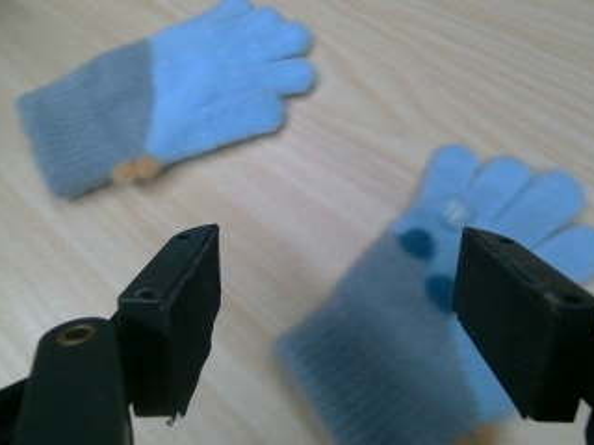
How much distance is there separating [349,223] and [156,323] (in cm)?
11.0

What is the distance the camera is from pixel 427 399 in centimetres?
12.5

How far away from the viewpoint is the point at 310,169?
6.91 inches

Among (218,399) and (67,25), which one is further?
(67,25)

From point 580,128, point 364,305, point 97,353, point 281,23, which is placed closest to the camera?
point 97,353

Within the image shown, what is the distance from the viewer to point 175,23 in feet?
0.71

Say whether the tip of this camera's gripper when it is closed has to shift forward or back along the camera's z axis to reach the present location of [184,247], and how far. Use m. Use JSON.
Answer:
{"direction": "back", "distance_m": 0.027}

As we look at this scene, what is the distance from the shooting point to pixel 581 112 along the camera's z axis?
178mm

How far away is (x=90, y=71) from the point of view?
0.18 metres

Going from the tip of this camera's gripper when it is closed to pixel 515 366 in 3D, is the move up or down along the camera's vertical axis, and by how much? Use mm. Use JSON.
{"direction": "down", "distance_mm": 20}

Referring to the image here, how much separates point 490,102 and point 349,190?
0.259ft

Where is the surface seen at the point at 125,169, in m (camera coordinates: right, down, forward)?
(-0.071, -0.022, 0.167)

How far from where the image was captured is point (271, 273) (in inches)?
6.24

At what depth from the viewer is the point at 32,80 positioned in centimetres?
20.6

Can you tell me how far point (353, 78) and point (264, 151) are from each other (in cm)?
5.7

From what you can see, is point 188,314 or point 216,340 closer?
point 188,314

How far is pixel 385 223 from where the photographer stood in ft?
0.54

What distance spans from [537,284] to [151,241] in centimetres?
14.1

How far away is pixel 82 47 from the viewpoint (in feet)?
0.70

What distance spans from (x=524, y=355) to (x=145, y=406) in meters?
0.07

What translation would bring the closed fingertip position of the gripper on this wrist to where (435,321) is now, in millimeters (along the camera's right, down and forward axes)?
(37, 27, 21)

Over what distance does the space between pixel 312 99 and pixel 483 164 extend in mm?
81

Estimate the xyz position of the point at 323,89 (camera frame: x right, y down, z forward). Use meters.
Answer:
(0.013, -0.063, 0.192)

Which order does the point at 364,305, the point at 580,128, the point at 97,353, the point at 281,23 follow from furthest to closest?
the point at 281,23
the point at 580,128
the point at 364,305
the point at 97,353

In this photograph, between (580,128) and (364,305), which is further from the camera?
(580,128)

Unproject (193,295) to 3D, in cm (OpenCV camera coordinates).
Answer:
(-2.0, 1.4, 7.8)

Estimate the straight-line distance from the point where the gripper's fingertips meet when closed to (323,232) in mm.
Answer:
52
